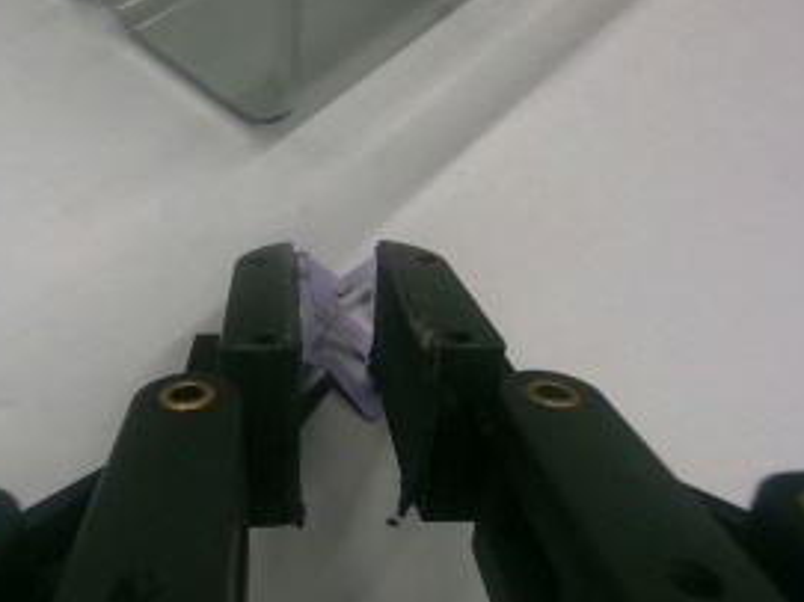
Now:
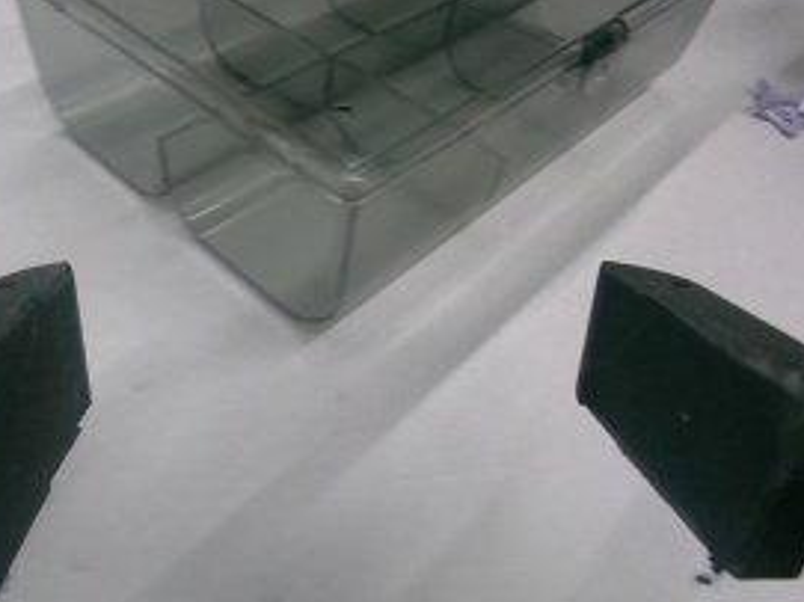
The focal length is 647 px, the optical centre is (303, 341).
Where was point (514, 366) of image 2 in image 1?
[507, 168]
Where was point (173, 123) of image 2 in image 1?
out of view
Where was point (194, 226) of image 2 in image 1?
[126, 20]
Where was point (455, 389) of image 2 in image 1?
[437, 196]
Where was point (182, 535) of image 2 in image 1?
[122, 365]
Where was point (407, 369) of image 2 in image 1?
[382, 175]
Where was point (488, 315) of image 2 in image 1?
[478, 112]
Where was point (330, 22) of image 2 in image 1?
out of view
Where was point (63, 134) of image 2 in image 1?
out of view
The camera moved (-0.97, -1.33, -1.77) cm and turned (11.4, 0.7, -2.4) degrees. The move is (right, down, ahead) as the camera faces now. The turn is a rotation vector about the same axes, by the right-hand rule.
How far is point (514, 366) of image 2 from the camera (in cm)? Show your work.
Match in image 1: (507, 168)
Lens distortion: small
Without the rotation = (507, 168) rotated by (-11.4, -0.7, 2.4) degrees = (496, 309)
Parallax in y = 309 - 366 = -57 px
Pixels from centre = 309 - 341 = -32 px
Depth = (focal length · move down - pixels from centre · move ahead) / parallax = (647 · (-1.33) - (-32) · (-1.77)) / (-57) = (-860.51 - 56.64) / (-57) = -917.15 / (-57) = 16.1 cm
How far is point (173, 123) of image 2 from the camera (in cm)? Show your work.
Match in image 1: out of view, so can't triangulate
Depth ≈ 15.1 cm
